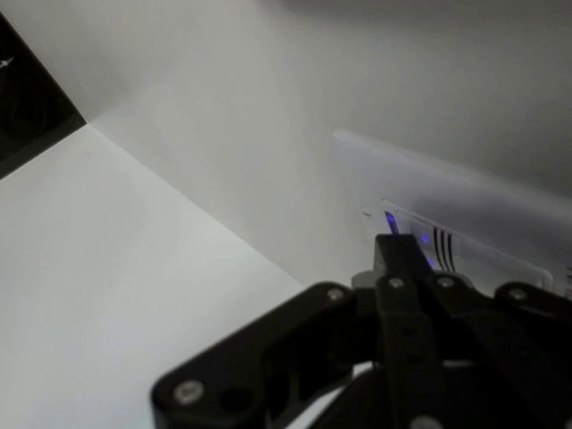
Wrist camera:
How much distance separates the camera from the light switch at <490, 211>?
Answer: 12.6 centimeters.
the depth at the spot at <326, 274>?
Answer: 30.8 centimeters.
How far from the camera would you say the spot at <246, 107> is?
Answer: 22.7 centimeters.
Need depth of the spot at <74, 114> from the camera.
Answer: 86.9 centimeters.
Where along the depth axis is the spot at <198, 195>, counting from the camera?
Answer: 47.4 centimeters.
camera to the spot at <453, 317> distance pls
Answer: 10.6 centimeters.
